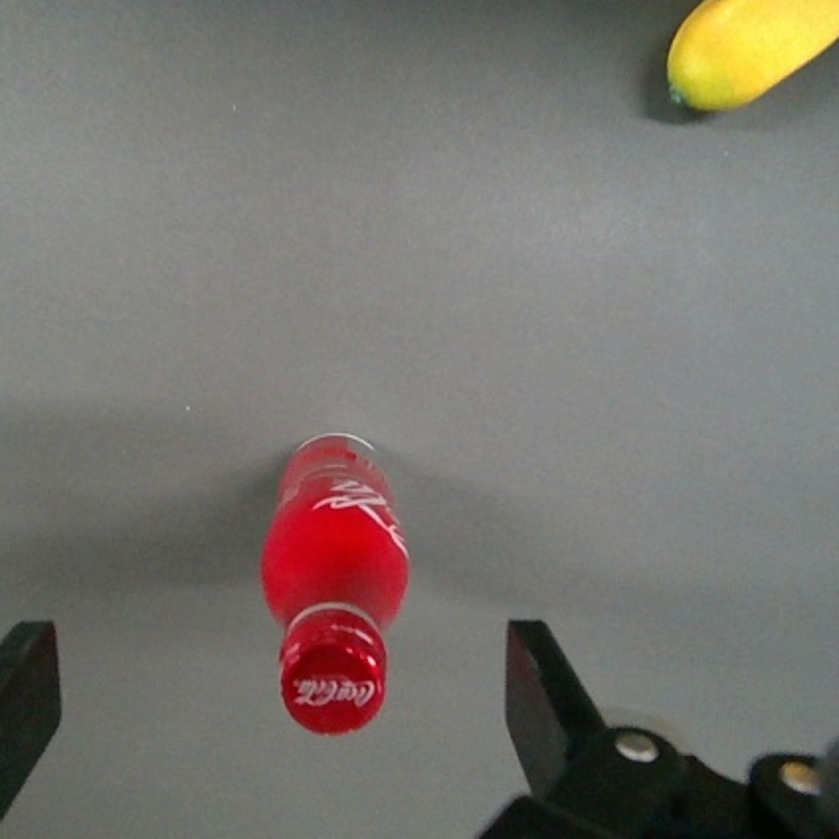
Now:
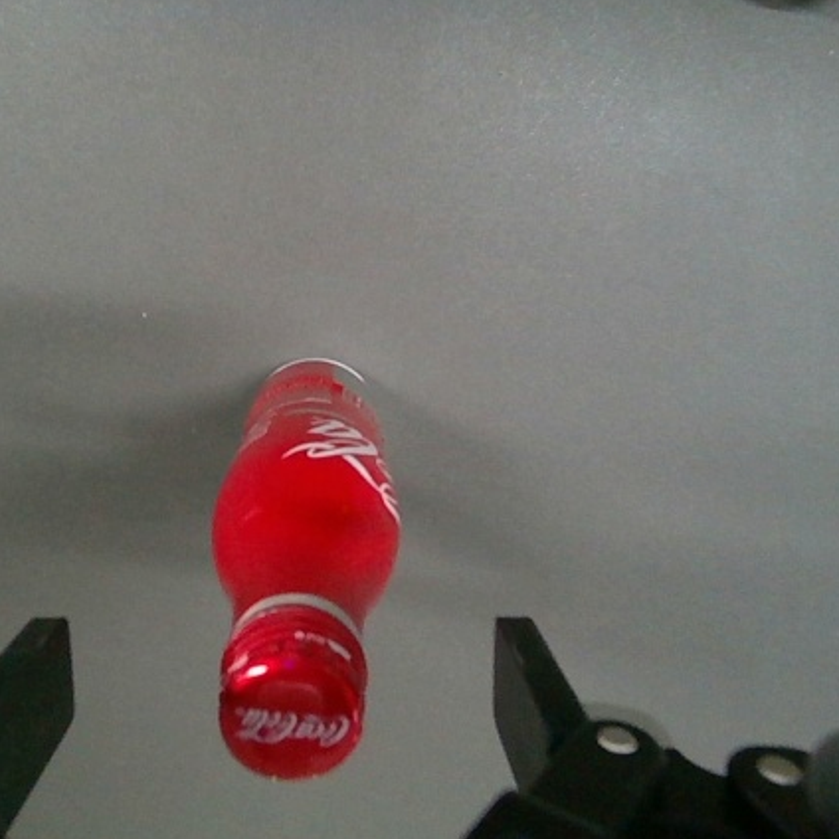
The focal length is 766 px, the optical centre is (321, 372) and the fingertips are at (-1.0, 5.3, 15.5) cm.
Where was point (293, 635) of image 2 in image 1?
[330, 627]
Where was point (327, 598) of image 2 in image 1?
[354, 605]
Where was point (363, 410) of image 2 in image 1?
[374, 471]
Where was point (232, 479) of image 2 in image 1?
[274, 528]
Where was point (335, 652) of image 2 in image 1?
[361, 638]
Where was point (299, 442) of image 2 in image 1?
[324, 497]
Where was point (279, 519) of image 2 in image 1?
[314, 553]
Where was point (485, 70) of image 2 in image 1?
[450, 190]
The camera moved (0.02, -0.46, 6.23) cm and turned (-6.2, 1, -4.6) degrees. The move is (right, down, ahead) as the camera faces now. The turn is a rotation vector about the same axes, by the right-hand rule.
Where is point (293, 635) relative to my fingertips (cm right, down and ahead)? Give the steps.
Same point in image 1: (330, 627)
Lens distortion: small
Without the rotation = (330, 627) rotated by (6.2, -1, 4.6) degrees = (300, 537)
Shift in y = 537 - 635 = -98 px
Pixels from centre = 537 - 372 = 165 px
Depth = (focal length * move down - pixels from centre * move ahead) / shift = (766 * (-0.46) - 165 * 6.23) / (-98) = (-352.36 - 1027.95) / (-98) = -1380.31 / (-98) = 14.1 cm
Right of the camera = (x - centre x) * depth / focal length = (293 - 321) * 14.1 / 766 = -0.5 cm
Down from the camera = (y - centre y) * depth / focal length = (635 - 372) * 14.1 / 766 = 4.8 cm
From the fingertips = (right, down, depth) - fingertips = (-0.5, 4.8, 14.1) - (-1.0, 5.3, 15.5) = (0.5, -0.5, -1.4) cm
Between the fingers? yes
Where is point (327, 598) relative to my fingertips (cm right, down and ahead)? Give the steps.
Same point in image 1: (354, 605)
Lens distortion: small
Without the rotation = (354, 605) rotated by (6.2, -1, 4.6) degrees = (325, 518)
Shift in y = 518 - 598 = -80 px
Pixels from centre = 518 - 372 = 146 px
Depth = (focal length * move down - pixels from centre * move ahead) / shift = (766 * (-0.46) - 146 * 6.23) / (-80) = (-352.36 - 909.58) / (-80) = -1261.94 / (-80) = 15.8 cm
Right of the camera = (x - centre x) * depth / focal length = (327 - 321) * 15.8 / 766 = 0.1 cm
Down from the camera = (y - centre y) * depth / focal length = (598 - 372) * 15.8 / 766 = 4.7 cm
From the fingertips = (right, down, depth) - fingertips = (0.1, 4.7, 15.8) - (-1.0, 5.3, 15.5) = (1.1, -0.6, 0.3) cm
Between the fingers? yes
